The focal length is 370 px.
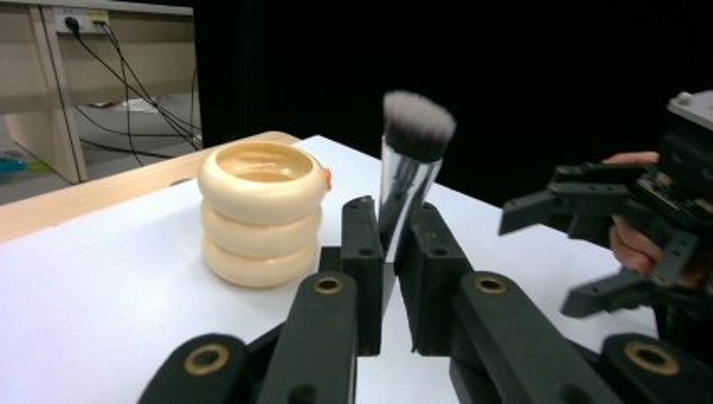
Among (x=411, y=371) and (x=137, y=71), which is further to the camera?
(x=137, y=71)

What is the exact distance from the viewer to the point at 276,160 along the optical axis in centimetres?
33.5

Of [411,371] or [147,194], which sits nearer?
[411,371]

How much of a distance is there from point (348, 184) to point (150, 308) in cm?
29.3

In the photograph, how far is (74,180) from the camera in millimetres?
1463

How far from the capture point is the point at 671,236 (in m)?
0.216

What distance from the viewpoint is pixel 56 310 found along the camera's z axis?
25.6 cm

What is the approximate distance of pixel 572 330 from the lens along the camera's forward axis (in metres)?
0.335

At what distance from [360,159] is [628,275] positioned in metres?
0.428

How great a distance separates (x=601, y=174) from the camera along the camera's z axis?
0.850 ft

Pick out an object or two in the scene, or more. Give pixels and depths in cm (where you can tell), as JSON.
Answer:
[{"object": "cream ringed cup", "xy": [261, 209], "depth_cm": 26.2}, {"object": "makeup brush", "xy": [409, 180]}]

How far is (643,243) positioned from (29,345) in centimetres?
40.9

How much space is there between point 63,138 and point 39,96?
19.0cm

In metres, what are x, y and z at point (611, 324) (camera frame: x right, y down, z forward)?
(0.248, 0.118, 0.352)

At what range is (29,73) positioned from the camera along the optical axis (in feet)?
3.956

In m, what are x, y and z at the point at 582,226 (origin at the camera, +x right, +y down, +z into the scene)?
(0.163, 0.017, 0.261)

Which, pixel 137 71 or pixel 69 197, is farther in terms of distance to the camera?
pixel 137 71

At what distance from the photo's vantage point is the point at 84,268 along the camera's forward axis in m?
0.292
